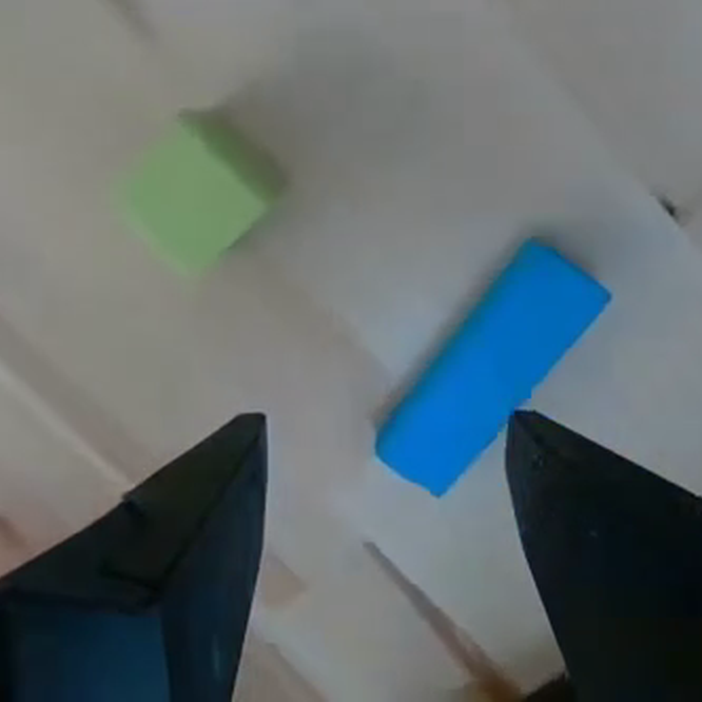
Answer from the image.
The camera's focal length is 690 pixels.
Counting everything to the gripper's right as seen by the camera, is the blue block at (542, 302) one of the things counted?
Options: yes | no
yes
When the blue block at (542, 302) and the green block at (199, 186) are slid together sideways, which edge of the green block at (199, 186) makes contact, left or right?
Options: left | right
right
